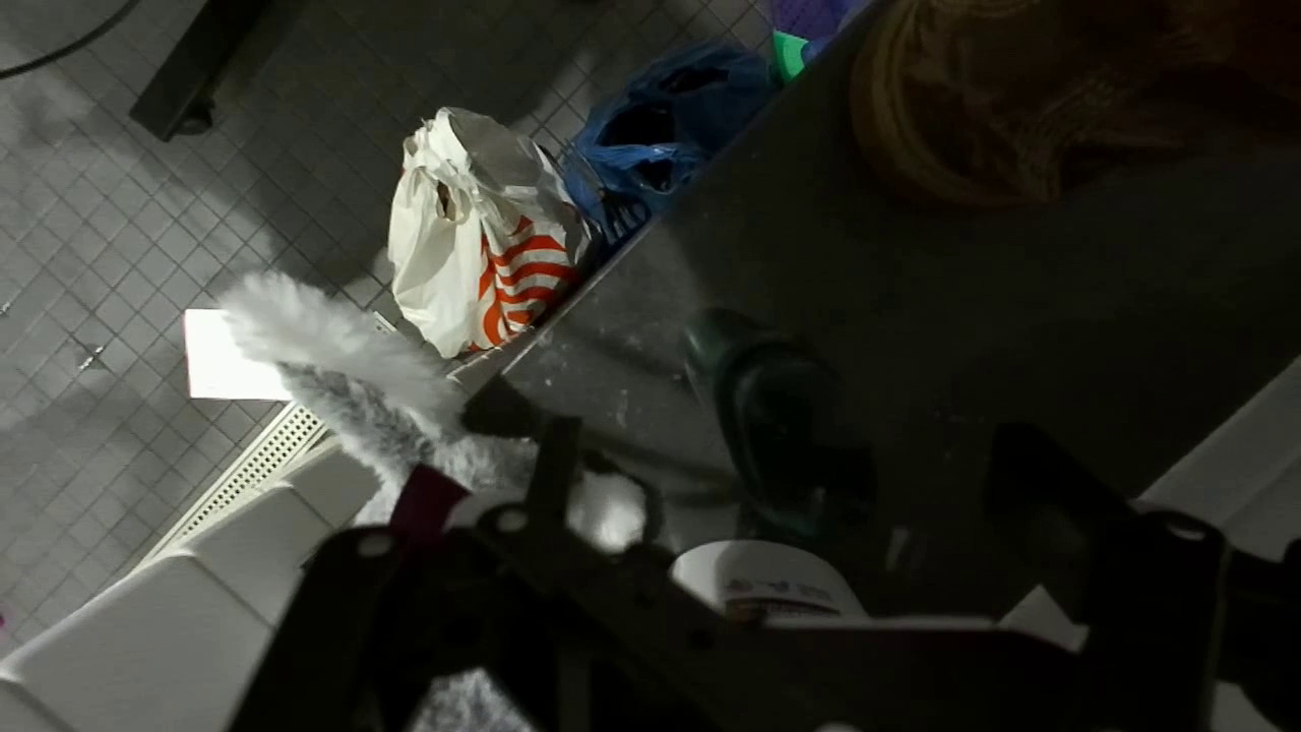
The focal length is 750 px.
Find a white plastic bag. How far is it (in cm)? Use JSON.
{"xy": [490, 237], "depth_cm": 95.0}
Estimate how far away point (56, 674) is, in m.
0.18
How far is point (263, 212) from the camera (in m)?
1.12
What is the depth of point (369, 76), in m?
1.11
